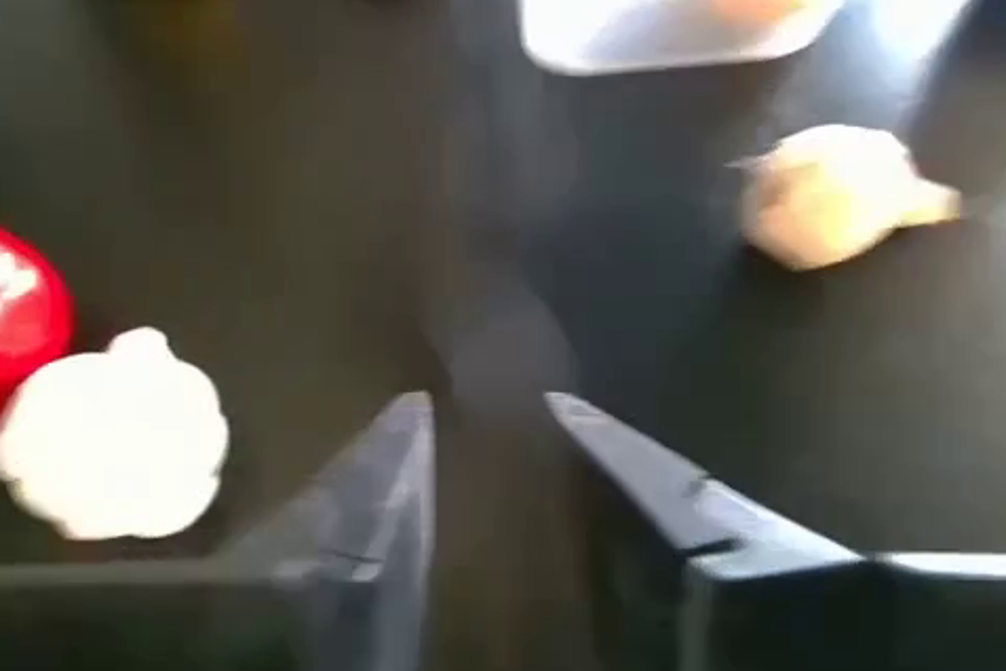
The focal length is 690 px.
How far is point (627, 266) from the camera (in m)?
0.24
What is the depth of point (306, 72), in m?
0.31
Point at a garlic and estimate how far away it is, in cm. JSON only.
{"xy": [838, 190], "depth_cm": 21.1}
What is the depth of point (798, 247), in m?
0.22
